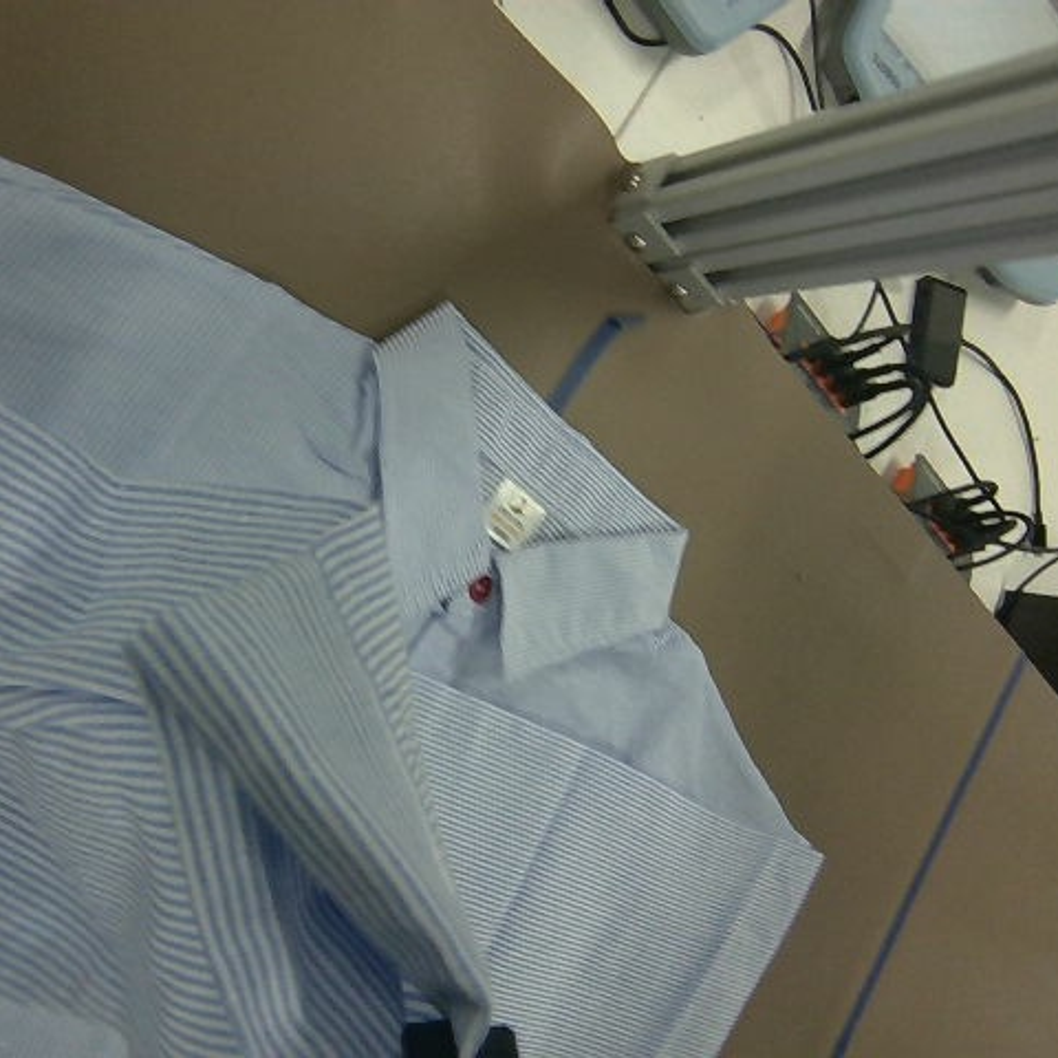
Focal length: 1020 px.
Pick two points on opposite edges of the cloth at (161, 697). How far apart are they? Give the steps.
Actual size ≈ 25.7 cm
Opposite edges: (49, 1011), (301, 308)
Size in pixels = √((301 - 49)² + (1011 - 308)²) = 747 px
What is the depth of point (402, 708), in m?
0.18
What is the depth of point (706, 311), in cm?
47.8
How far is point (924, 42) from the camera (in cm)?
66.9
